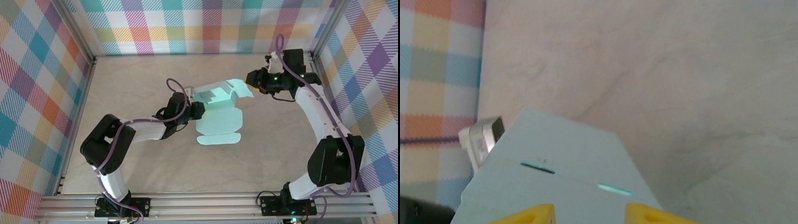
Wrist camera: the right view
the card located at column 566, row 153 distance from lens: 8.6 inches
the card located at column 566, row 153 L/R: left
